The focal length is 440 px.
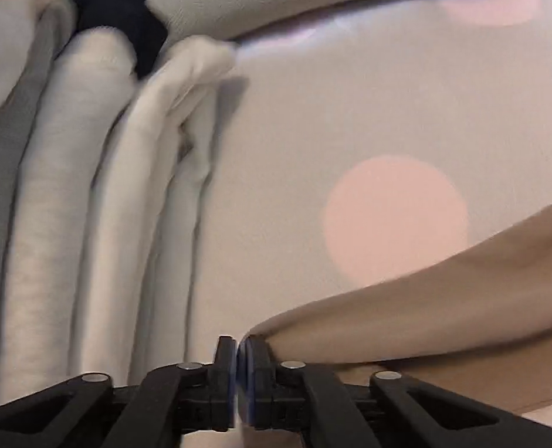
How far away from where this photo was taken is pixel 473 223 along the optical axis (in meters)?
0.19

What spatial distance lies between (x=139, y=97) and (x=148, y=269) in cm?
8.6

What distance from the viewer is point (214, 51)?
0.24m

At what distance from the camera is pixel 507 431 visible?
66mm

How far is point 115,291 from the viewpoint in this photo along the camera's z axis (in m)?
0.16

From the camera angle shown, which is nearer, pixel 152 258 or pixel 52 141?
pixel 52 141

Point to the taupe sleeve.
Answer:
(505, 297)

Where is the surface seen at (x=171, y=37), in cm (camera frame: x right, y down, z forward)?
(-7.0, -13.0, 27.8)

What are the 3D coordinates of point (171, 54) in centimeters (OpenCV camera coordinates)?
(-5.9, -9.9, 23.6)

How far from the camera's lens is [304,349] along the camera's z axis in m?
0.16

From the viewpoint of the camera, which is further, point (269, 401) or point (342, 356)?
point (342, 356)

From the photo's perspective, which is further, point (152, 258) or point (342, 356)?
point (152, 258)

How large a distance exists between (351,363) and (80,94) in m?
0.16

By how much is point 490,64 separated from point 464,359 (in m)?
0.16

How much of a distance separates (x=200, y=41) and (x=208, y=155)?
0.07 metres

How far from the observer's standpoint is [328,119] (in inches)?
9.63

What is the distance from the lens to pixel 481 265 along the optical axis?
16.1cm

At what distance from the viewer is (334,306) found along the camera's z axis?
0.17 m
